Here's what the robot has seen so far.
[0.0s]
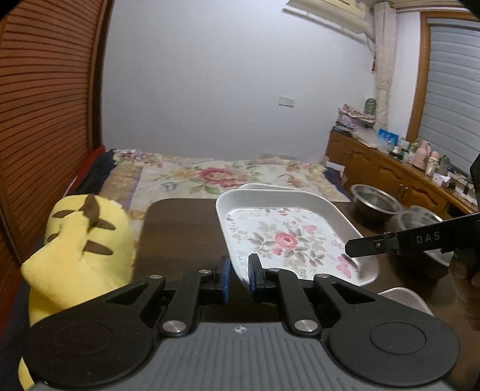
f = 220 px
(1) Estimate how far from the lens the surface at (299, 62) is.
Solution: 1.78 m
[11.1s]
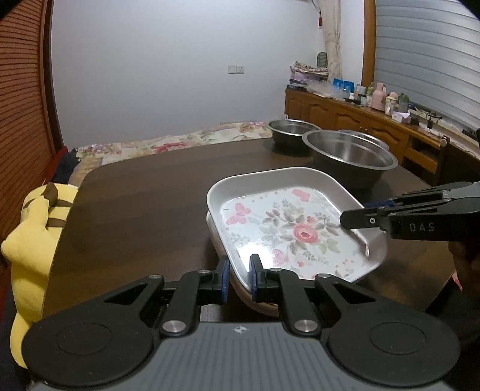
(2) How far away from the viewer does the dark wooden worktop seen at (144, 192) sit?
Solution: 0.31 m
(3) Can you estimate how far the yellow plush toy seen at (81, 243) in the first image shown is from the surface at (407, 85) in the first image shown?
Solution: 2.50 m
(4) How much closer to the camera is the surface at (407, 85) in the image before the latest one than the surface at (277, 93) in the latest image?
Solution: 0.74 m
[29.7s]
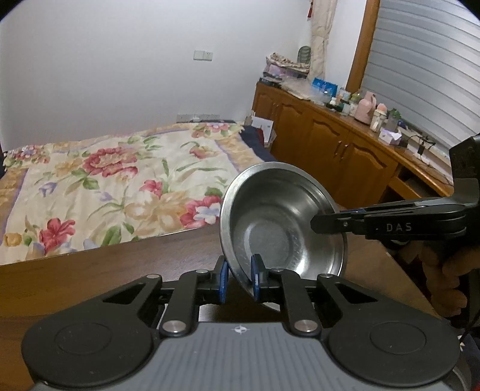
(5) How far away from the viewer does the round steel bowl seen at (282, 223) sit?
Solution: 0.22 m
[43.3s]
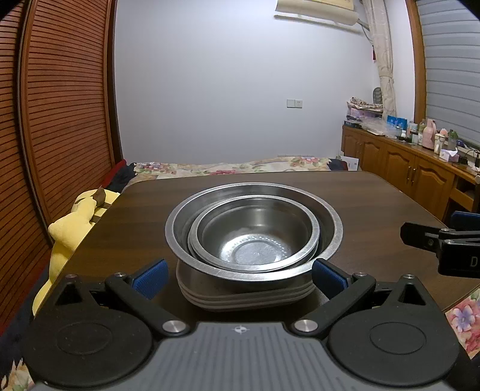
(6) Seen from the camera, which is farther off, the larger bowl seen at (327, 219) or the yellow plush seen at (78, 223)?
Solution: the yellow plush
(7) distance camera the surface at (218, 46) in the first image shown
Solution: 1.59 m
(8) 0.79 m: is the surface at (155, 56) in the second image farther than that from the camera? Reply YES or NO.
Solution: YES
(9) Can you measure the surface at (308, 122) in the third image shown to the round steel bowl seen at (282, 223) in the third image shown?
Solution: 1.47 m
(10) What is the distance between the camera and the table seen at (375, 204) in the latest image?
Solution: 0.39 m
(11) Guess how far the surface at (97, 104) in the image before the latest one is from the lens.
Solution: 1.37 m
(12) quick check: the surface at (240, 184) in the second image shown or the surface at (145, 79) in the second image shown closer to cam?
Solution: the surface at (240, 184) in the second image shown
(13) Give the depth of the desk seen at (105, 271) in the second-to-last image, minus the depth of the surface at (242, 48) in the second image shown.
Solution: -1.58 m
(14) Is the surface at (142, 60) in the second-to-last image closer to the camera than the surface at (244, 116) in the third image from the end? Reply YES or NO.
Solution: YES
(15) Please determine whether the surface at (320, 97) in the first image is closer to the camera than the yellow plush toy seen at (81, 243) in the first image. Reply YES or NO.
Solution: NO
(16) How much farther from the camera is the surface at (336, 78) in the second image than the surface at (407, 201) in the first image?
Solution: 0.53 m
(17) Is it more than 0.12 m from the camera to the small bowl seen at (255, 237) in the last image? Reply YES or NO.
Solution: YES
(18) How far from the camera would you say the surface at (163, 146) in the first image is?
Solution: 1.97 m
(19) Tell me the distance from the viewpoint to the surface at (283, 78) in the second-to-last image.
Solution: 1.63 m
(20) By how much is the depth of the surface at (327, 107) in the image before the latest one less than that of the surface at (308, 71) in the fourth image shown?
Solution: 0.46 m
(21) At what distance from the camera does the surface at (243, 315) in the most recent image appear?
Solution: 0.20 m
